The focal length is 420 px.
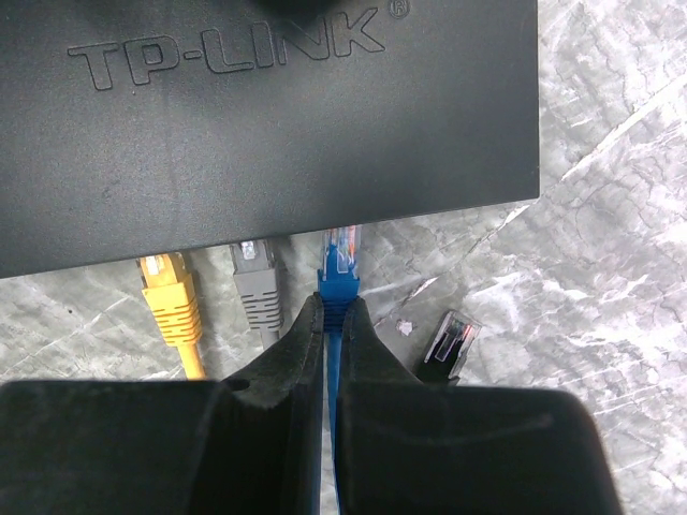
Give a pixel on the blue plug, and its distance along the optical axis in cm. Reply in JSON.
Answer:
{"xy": [341, 263], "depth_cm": 13.6}

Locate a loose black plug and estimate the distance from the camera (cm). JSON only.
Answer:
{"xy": [451, 341], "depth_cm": 15.5}

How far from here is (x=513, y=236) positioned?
150mm

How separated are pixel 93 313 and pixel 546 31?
0.178 metres

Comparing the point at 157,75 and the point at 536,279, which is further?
the point at 536,279

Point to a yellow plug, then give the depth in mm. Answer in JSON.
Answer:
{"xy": [166, 295], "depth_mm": 132}

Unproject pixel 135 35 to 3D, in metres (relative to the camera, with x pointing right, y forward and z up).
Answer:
(-0.052, 0.101, 0.053)

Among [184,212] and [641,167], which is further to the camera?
[641,167]

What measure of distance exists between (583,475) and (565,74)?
140 millimetres

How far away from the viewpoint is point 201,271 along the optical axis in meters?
0.145

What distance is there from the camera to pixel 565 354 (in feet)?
0.542

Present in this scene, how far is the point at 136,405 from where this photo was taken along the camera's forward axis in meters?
0.033

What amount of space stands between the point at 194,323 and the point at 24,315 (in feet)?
0.204

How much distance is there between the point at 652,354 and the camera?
168mm

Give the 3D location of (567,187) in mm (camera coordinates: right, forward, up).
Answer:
(75, 146, 24)

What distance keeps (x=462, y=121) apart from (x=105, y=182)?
3.79 inches

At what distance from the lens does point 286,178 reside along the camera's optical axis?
114mm

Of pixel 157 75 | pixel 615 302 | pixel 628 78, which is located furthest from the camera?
pixel 615 302

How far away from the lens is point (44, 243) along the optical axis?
114 millimetres

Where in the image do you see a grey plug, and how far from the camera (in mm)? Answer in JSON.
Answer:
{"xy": [256, 283], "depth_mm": 133}

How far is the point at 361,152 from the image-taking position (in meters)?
0.113
